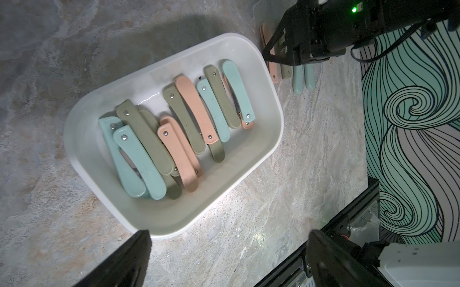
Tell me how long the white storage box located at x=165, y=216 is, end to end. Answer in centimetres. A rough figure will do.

25 centimetres

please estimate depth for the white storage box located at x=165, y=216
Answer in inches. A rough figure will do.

8 inches

